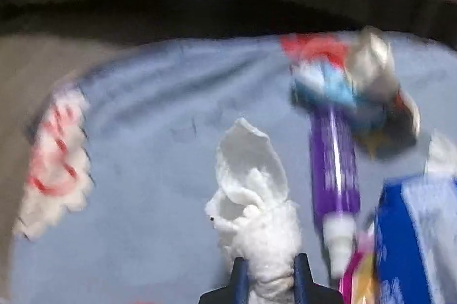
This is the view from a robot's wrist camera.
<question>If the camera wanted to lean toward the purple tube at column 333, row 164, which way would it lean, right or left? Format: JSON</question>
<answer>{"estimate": "right"}</answer>
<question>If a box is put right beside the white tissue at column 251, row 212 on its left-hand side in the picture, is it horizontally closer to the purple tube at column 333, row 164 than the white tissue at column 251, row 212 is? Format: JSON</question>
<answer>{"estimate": "no"}</answer>
